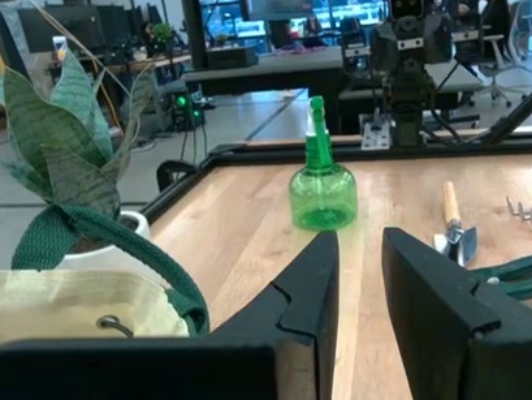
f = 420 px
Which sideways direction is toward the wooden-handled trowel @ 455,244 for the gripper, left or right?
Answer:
Right.
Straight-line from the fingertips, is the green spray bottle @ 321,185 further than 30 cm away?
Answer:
Yes.
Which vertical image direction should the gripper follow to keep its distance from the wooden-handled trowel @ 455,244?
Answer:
Up.
